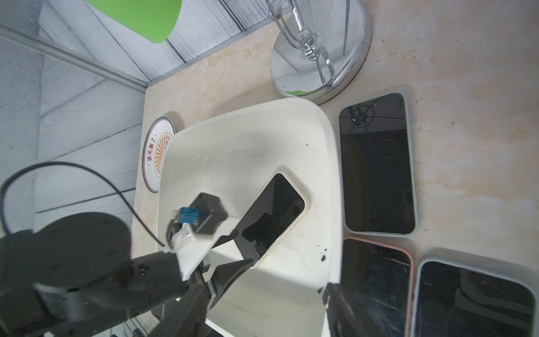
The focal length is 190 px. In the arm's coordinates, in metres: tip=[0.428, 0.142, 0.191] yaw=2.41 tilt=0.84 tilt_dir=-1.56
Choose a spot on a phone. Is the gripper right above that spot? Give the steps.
Phone: pixel (279, 205)
Going straight down, the gripper lands at: (331, 248)
Gap right in the image ≈ -0.093 m
Gap up in the image ≈ 0.033 m
Image right, in the arm's axes = (cos(yaw), sin(yaw)) = (cos(2.41), sin(2.41)) = (-0.744, 0.668)
Image up, in the arm's axes = (-sin(yaw), cos(yaw)) = (-0.668, -0.744)
Move = gap right * image right + gap up * image up = -0.093 * (-0.744, 0.668) + 0.033 * (-0.668, -0.744) = (0.047, -0.087) m
Target = tip + move = (0.428, 0.142) + (0.047, -0.087) = (0.475, 0.055) m
Distance to move = sqrt(0.047^2 + (-0.087)^2) = 0.099 m
Lined up (within 0.02 m)? 0.099 >= 0.02, so no
